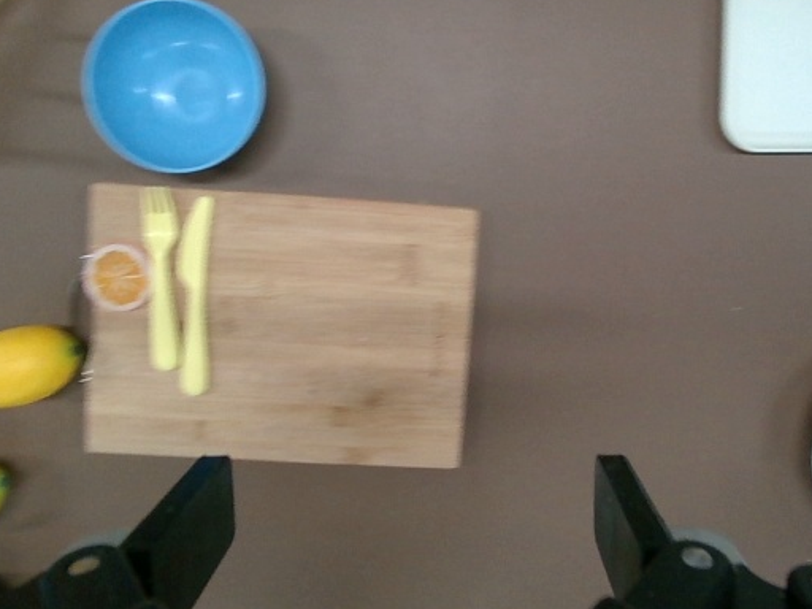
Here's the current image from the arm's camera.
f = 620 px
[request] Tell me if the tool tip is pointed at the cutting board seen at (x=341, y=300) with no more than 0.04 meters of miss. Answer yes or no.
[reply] No
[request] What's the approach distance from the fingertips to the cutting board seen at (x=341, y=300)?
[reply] 0.372 meters in the pointing direction.
